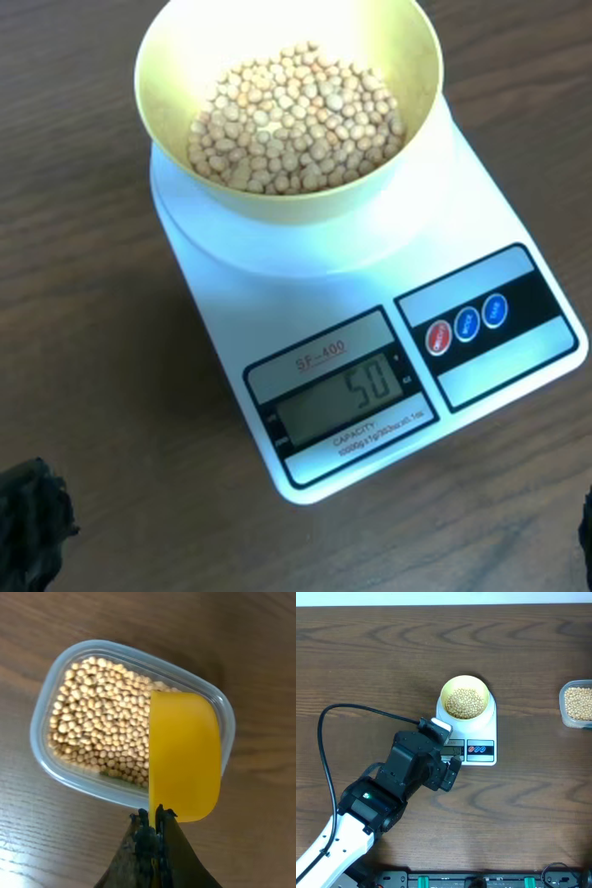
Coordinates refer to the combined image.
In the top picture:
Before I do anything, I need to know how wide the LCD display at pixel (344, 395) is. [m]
0.020 m
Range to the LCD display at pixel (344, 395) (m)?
0.234 m
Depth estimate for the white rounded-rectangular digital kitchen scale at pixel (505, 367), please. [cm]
24.1 cm
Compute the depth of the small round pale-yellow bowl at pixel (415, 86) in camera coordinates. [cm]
23.3 cm
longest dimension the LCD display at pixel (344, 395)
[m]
0.051 m
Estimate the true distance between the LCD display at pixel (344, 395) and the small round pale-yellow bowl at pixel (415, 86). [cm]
13.4 cm
